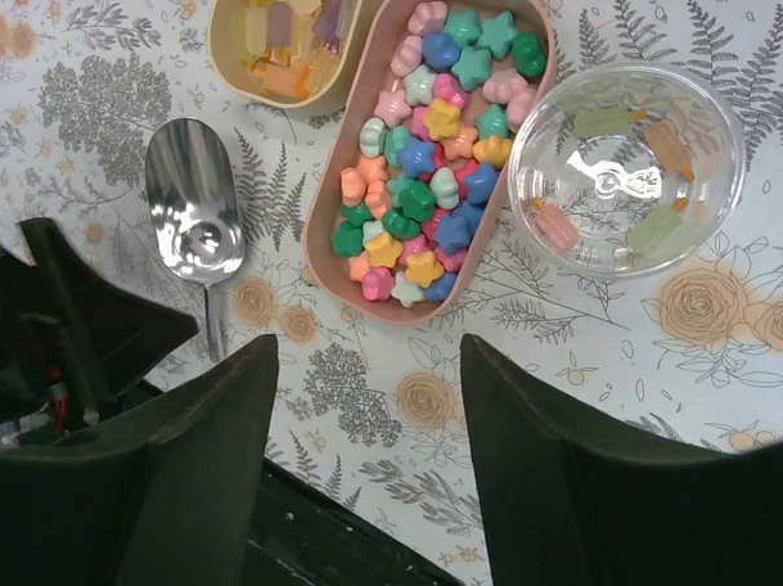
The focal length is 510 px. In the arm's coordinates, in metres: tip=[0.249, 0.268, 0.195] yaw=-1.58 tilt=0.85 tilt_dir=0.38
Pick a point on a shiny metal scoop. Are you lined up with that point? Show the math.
Shiny metal scoop: pixel (194, 215)
Where the gripper would land, going straight down: (486, 287)
Error right in the picture ≈ -0.212 m
Error up in the picture ≈ 0.046 m
Picture right, in the arm's axes = (cos(yaw), sin(yaw)) = (cos(-1.58), sin(-1.58)) = (-0.009, -1.000)
Picture up, in the arm's axes = (-sin(yaw), cos(yaw)) = (1.000, -0.009)
Move = error right * picture right + error up * picture up = -0.212 * (-0.009, -1.000) + 0.046 * (1.000, -0.009) = (0.048, 0.212) m
Target = tip + move = (0.249, 0.268) + (0.048, 0.212) = (0.297, 0.480) m
Distance to move = sqrt(0.048^2 + 0.212^2) = 0.217 m
Lined up (within 0.02 m)? 0.217 >= 0.02, so no
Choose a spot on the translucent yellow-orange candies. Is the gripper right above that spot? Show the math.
Translucent yellow-orange candies: pixel (292, 22)
Where the gripper would land, going straight down: (486, 287)
Error right in the picture ≈ -0.127 m
Error up in the picture ≈ 0.171 m
Picture right, in the arm's axes = (cos(yaw), sin(yaw)) = (cos(-1.58), sin(-1.58)) = (-0.009, -1.000)
Picture up, in the arm's axes = (-sin(yaw), cos(yaw)) = (1.000, -0.009)
Move = error right * picture right + error up * picture up = -0.127 * (-0.009, -1.000) + 0.171 * (1.000, -0.009) = (0.172, 0.125) m
Target = tip + move = (0.249, 0.268) + (0.172, 0.125) = (0.421, 0.393) m
Distance to move = sqrt(0.172^2 + 0.125^2) = 0.213 m
Lined up (within 0.02 m)? 0.213 >= 0.02, so no
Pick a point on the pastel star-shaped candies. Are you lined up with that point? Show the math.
Pastel star-shaped candies: pixel (423, 162)
Where the gripper would land, going straight down: (486, 287)
Error right in the picture ≈ -0.031 m
Error up in the picture ≈ 0.073 m
Picture right, in the arm's axes = (cos(yaw), sin(yaw)) = (cos(-1.58), sin(-1.58)) = (-0.009, -1.000)
Picture up, in the arm's axes = (-sin(yaw), cos(yaw)) = (1.000, -0.009)
Move = error right * picture right + error up * picture up = -0.031 * (-0.009, -1.000) + 0.073 * (1.000, -0.009) = (0.073, 0.030) m
Target = tip + move = (0.249, 0.268) + (0.073, 0.030) = (0.322, 0.298) m
Distance to move = sqrt(0.073^2 + 0.030^2) = 0.079 m
Lined up (within 0.02 m)? 0.079 >= 0.02, so no
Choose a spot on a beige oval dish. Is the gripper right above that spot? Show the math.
Beige oval dish: pixel (297, 98)
Where the gripper would land, going straight down: (486, 287)
Error right in the picture ≈ -0.118 m
Error up in the picture ≈ 0.119 m
Picture right, in the arm's axes = (cos(yaw), sin(yaw)) = (cos(-1.58), sin(-1.58)) = (-0.009, -1.000)
Picture up, in the arm's axes = (-sin(yaw), cos(yaw)) = (1.000, -0.009)
Move = error right * picture right + error up * picture up = -0.118 * (-0.009, -1.000) + 0.119 * (1.000, -0.009) = (0.120, 0.117) m
Target = tip + move = (0.249, 0.268) + (0.120, 0.117) = (0.369, 0.385) m
Distance to move = sqrt(0.120^2 + 0.117^2) = 0.168 m
Lined up (within 0.02 m)? 0.168 >= 0.02, so no
